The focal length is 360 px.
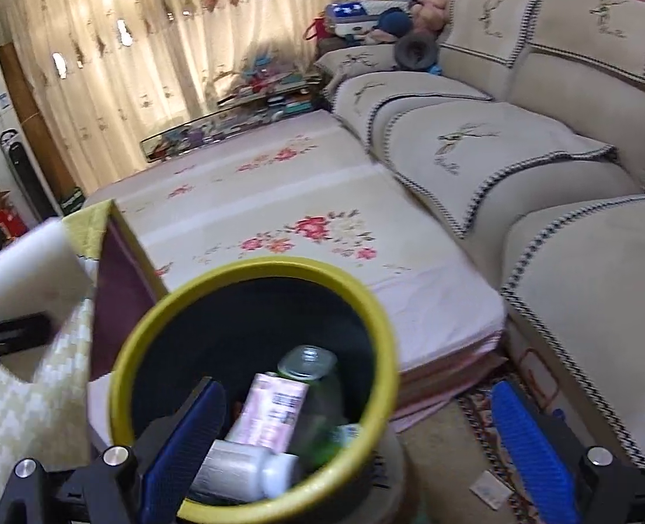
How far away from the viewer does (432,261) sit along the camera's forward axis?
980 millimetres

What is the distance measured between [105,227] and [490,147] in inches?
34.26

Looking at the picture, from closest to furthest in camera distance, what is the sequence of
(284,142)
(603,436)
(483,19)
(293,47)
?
1. (603,436)
2. (483,19)
3. (284,142)
4. (293,47)

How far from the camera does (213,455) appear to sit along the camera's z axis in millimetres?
228

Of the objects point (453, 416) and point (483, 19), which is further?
point (483, 19)

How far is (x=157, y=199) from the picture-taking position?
1.77m

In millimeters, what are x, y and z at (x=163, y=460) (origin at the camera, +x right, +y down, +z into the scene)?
(-39, 46, 70)

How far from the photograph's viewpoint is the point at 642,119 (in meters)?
0.67

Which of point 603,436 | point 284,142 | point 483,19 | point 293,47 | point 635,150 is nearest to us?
point 603,436

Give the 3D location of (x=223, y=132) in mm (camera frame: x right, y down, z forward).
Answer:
(-689, -891, 2289)

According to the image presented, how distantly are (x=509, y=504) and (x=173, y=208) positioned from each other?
1738mm

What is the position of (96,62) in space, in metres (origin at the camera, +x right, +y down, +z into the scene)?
(-1.752, -1.534, 2.021)

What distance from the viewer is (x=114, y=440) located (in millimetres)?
209

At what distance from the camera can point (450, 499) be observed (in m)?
0.66

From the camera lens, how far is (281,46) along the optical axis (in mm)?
2386

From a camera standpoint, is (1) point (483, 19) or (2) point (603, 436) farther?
(1) point (483, 19)

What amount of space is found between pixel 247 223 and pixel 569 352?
113.5 centimetres

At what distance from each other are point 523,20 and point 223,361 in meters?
1.62

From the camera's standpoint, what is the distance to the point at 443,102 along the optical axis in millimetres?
1224

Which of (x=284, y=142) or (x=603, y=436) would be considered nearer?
(x=603, y=436)

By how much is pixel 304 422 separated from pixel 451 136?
90.3cm

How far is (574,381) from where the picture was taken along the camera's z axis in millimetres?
498

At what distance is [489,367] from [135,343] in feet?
2.79
